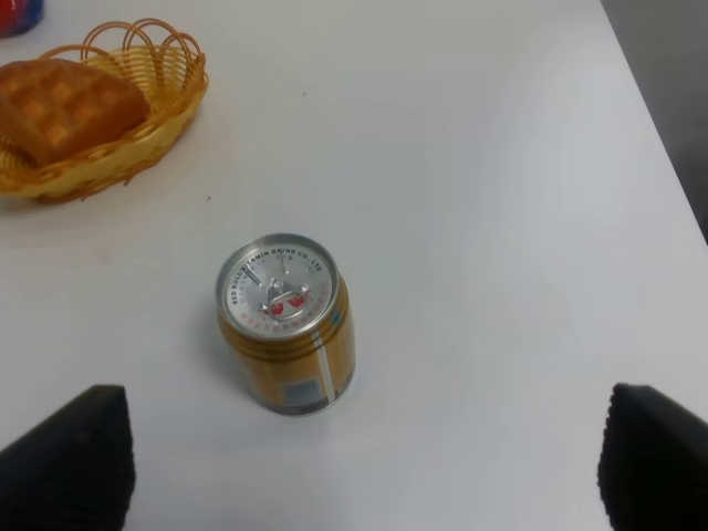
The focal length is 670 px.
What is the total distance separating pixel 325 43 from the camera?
22.01 inches

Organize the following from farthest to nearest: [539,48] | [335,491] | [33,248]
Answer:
[539,48]
[33,248]
[335,491]

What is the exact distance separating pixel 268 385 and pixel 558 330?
0.170 metres

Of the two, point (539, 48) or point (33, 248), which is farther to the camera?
point (539, 48)

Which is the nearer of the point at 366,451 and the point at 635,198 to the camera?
the point at 366,451

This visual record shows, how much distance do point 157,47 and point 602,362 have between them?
376mm

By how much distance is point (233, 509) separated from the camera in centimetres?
33.6

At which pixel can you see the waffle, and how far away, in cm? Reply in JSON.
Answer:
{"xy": [66, 105], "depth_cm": 44.7}

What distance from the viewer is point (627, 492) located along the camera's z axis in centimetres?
11.3

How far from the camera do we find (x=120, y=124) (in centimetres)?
46.3

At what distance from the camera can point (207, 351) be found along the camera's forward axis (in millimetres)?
390

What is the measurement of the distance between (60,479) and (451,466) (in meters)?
0.276

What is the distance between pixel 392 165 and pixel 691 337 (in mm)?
216

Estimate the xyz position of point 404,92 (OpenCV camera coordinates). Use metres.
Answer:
(0.037, -0.133, 0.518)

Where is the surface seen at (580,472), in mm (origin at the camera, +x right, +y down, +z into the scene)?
(111, 102, 337)

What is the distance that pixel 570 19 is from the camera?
22.18 inches

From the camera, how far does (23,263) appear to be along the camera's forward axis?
434 millimetres

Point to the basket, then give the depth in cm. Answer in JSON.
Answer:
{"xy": [167, 111], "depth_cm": 45.1}

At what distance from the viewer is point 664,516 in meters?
0.103
